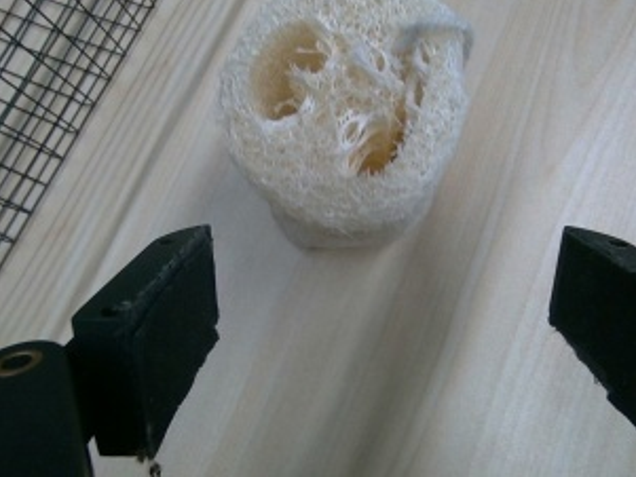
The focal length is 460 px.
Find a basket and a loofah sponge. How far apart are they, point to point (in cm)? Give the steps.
Basket: pixel (15, 39), depth ≈ 19.8 cm
Loofah sponge: pixel (343, 93), depth ≈ 10.8 cm
Offset in the image plane ≈ 15.2 cm
Depth offset = 19.8 − 10.8 = 9.0 cm
Total distance = √(offset in the image plane² + depth offset²) = √(15.2² + 9.0²) = 17.7 cm
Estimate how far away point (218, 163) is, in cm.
18.8
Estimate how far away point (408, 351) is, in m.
0.168
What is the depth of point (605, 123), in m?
0.181
